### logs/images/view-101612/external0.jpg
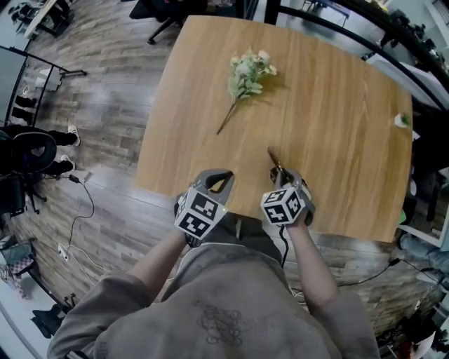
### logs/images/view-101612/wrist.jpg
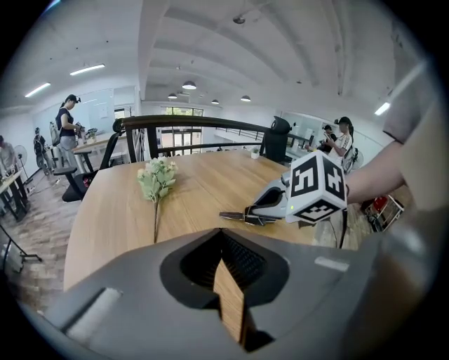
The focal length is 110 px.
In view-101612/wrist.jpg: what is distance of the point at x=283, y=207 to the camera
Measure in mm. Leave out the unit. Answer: 189
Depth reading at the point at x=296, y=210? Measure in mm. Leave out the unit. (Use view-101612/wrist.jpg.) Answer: 134
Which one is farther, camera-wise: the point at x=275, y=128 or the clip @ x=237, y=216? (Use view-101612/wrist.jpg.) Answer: point at x=275, y=128
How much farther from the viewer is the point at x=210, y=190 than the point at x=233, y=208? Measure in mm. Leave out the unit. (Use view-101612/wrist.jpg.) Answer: 65
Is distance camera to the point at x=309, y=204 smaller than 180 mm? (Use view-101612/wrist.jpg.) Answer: yes
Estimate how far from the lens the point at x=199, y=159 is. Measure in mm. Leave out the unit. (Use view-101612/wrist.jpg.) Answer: 680
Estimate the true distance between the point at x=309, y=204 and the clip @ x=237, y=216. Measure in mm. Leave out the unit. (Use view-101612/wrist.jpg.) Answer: 198
